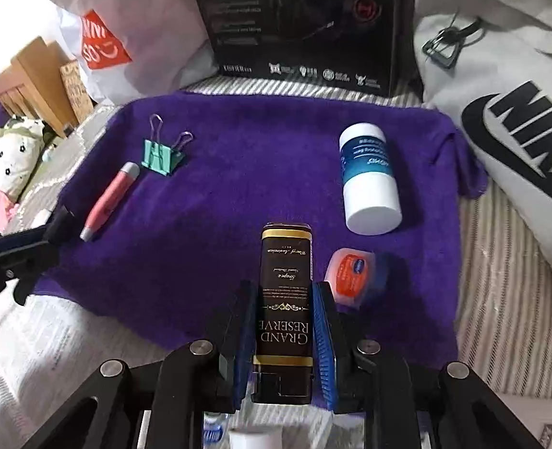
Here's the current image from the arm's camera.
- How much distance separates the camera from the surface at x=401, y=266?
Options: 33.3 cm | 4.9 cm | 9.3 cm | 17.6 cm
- 17.6 cm
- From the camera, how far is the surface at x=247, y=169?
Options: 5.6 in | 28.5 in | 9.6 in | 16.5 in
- 9.6 in
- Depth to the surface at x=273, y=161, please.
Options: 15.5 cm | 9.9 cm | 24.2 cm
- 24.2 cm
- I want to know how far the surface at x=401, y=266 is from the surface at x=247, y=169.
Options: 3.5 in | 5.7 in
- 5.7 in
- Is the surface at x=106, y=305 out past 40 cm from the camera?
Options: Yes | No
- No
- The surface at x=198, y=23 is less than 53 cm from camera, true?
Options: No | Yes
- Yes
